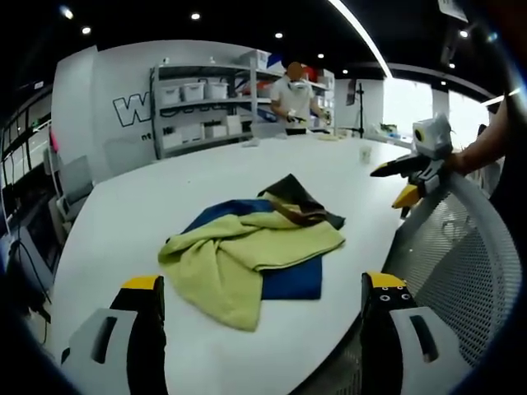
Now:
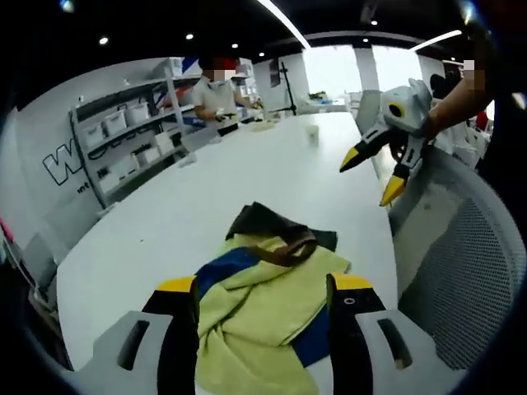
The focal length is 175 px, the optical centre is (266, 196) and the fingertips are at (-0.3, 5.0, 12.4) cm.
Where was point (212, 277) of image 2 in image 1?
[233, 209]
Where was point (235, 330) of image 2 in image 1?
[229, 247]
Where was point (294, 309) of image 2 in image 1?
[282, 252]
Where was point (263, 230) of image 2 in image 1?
[287, 194]
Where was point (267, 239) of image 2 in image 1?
[288, 203]
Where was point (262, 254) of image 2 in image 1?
[278, 207]
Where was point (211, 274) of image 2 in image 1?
[233, 207]
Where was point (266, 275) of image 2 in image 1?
[274, 222]
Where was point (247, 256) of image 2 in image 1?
[267, 205]
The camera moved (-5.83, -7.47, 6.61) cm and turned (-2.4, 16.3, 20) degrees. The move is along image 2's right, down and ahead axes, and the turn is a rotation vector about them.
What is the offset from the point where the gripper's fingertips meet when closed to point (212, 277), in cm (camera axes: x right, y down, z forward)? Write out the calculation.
Match in image 1: (233, 209)
Lens distortion: too large to triangulate
Estimated depth: about 23.5 cm
Right of the camera: about -8.1 cm
Down from the camera: about 12.3 cm
Offset = (right, down, depth) - fingertips = (-8.1, 12.3, 23.5) - (-0.3, 5.0, 12.4) = (-7.8, 7.3, 11.1) cm
If I closed now, would that point be between the fingertips? no
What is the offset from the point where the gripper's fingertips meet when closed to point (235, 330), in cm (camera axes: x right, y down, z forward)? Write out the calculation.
Match in image 1: (229, 247)
Lens distortion: too large to triangulate
Estimated depth: about 17.3 cm
Right of the camera: about -4.0 cm
Down from the camera: about 17.2 cm
Offset = (right, down, depth) - fingertips = (-4.0, 17.2, 17.3) - (-0.3, 5.0, 12.4) = (-3.7, 12.2, 4.9) cm
If I closed now, would that point be between the fingertips? no
